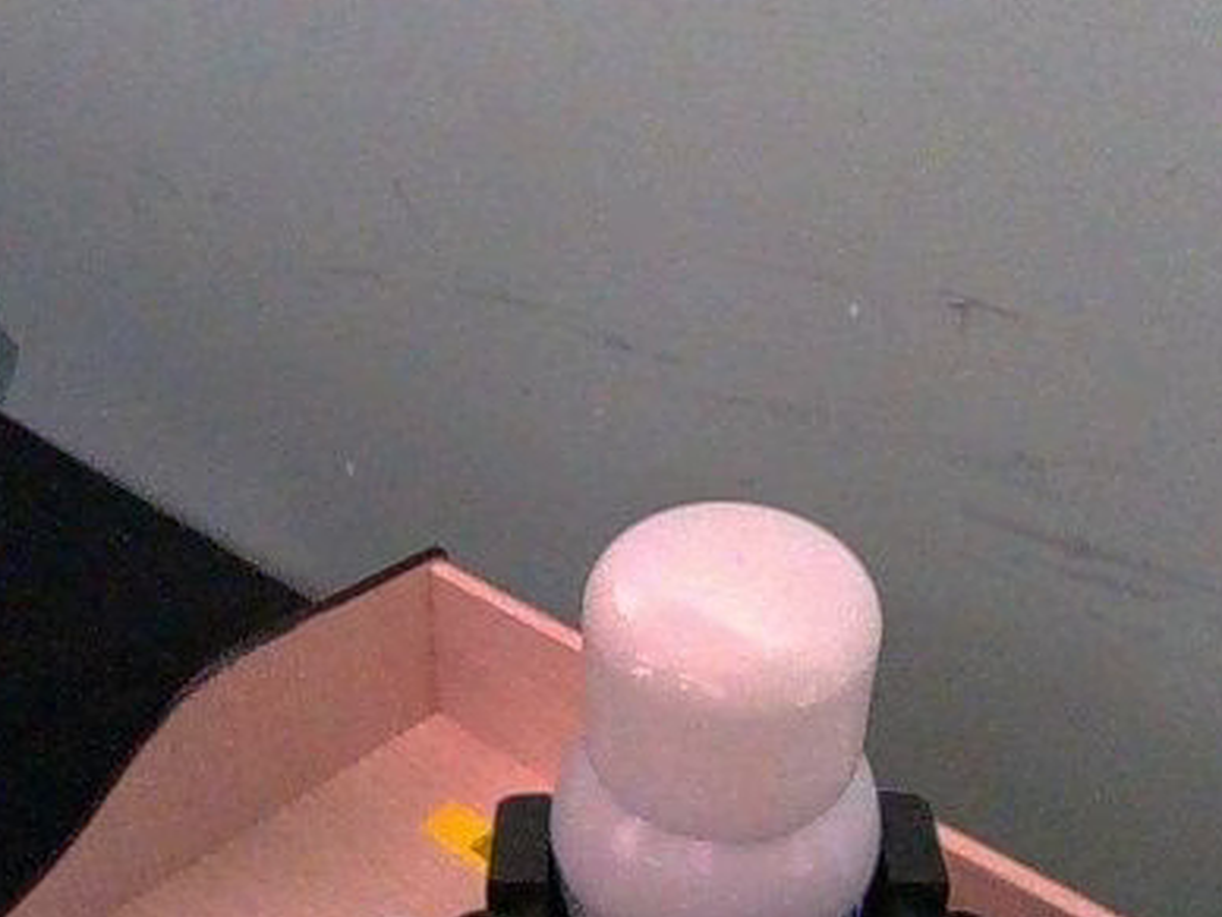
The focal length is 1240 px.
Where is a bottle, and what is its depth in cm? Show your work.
Position in the image: (713, 814)
Opposite edges: (552, 806), (877, 811)
Size in pixels = √((877 − 552)² + (811 − 806)²) = 325 px
True size ≈ 3.8 cm
Distance from the camera = focal length × true size ÷ size in pixels = 1240 × 3.8 ÷ 325 = 14.5 cm
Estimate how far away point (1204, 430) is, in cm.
30.1
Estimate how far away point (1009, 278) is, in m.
0.319
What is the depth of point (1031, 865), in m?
0.381
